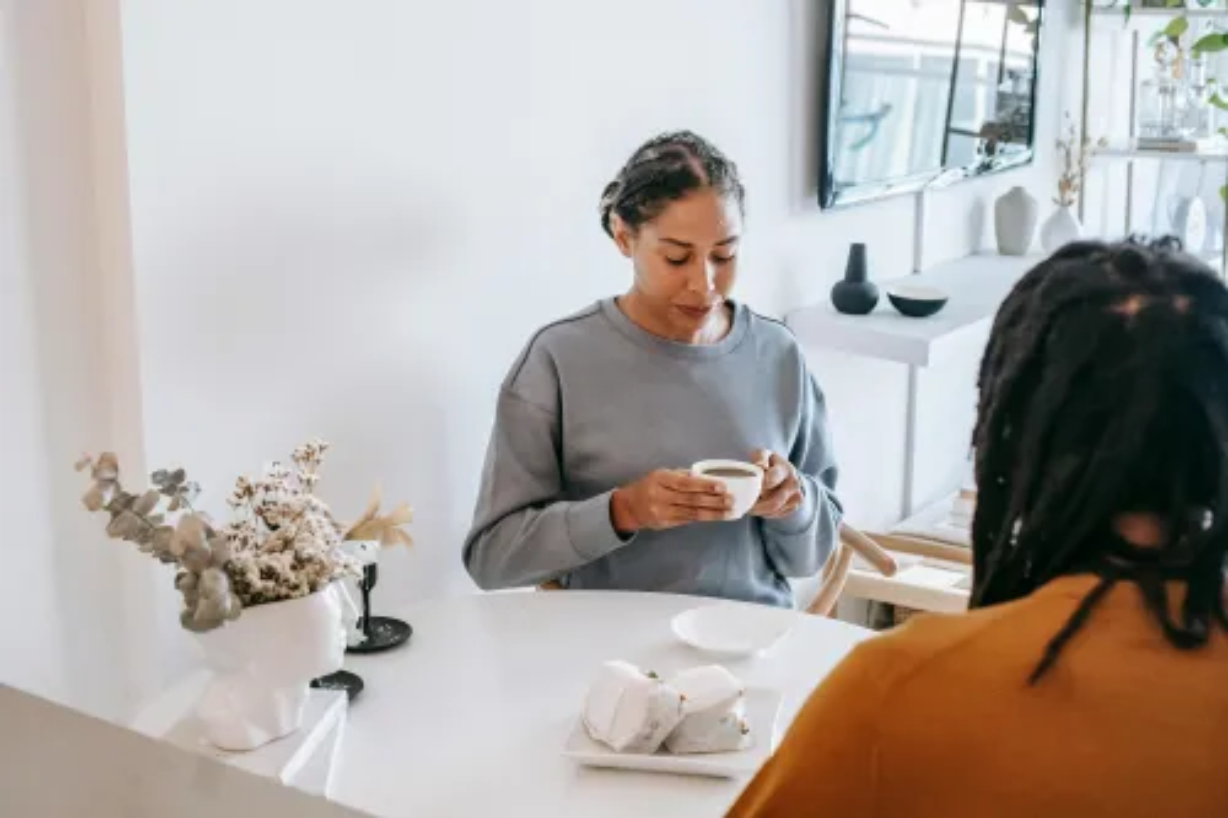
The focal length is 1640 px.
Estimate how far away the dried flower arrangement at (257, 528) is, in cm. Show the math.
Edges: (107, 535), (412, 518)
Actual span ≈ 28.0 cm
Apparent span = √((412 − 107)² + (535 − 518)²) = 305 px
Depth = focal length × actual span / apparent span = 1640 × 28.0 / 305 = 150.6 cm
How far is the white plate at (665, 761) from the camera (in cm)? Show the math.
Edges: (564, 752), (780, 711)
Actual span ≈ 20.7 cm
Apparent span = √((780 − 564)² + (752 − 711)²) = 220 px
Depth = focal length × actual span / apparent span = 1640 × 20.7 / 220 = 154.3 cm
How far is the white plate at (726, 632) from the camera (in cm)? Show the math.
Edges: (671, 620), (787, 632)
Actual span ≈ 13.5 cm
Apparent span = √((787 − 671)² + (632 − 620)²) = 117 px
Depth = focal length × actual span / apparent span = 1640 × 13.5 / 117 = 189.2 cm
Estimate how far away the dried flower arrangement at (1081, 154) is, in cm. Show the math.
Edges: (1091, 136), (1059, 205)
Actual span ≈ 21.3 cm
Apparent span = √((1091 − 1059)² + (205 − 136)²) = 76 px
Depth = focal length × actual span / apparent span = 1640 × 21.3 / 76 = 459.6 cm
